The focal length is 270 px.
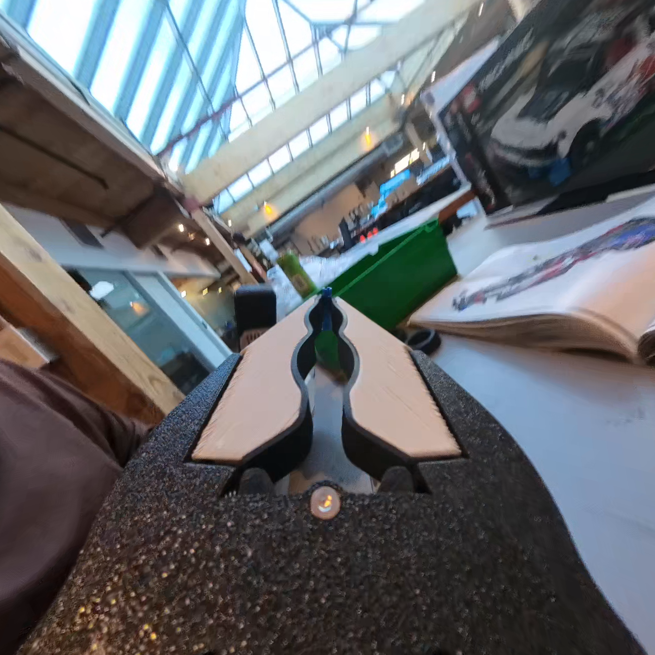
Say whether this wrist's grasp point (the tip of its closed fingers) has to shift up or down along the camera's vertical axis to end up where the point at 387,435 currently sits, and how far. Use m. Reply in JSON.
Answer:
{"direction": "down", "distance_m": 0.041}

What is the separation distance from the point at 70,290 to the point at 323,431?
0.926 meters

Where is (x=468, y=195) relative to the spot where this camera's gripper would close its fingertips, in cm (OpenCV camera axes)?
(38.6, -34.8, 60.0)

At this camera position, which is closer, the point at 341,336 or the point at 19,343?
the point at 341,336

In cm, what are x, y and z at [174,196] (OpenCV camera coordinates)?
(-266.4, -227.3, 477.4)

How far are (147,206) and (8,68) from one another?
9.691 feet

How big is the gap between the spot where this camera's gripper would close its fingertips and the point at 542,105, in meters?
0.546

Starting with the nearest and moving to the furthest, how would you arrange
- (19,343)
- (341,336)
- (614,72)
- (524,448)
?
(341,336) < (524,448) < (614,72) < (19,343)

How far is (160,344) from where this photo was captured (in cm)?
419.0

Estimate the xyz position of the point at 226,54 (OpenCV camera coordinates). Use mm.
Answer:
(-1625, -4398, 4431)

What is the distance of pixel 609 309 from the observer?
0.573 feet

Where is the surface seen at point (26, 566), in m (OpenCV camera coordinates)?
(-0.227, 0.180, 0.207)

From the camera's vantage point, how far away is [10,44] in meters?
1.889

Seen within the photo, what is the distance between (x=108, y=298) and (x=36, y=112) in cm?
201.7

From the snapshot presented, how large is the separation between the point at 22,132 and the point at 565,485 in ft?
14.252

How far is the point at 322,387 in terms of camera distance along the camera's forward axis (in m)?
0.426

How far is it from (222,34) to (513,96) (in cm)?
588.8

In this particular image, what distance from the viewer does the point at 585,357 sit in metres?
0.194

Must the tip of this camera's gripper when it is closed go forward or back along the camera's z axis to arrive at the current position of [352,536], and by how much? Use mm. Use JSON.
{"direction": "back", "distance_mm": 105}

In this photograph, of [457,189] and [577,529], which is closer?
[577,529]

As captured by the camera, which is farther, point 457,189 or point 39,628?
point 457,189

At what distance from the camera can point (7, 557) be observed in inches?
7.99

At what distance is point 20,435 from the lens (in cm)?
25.6

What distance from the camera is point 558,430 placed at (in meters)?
0.165

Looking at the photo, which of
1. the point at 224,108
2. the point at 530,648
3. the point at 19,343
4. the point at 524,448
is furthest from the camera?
the point at 224,108

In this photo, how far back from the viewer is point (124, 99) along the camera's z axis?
3796 millimetres

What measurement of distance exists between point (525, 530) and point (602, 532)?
0.118 m
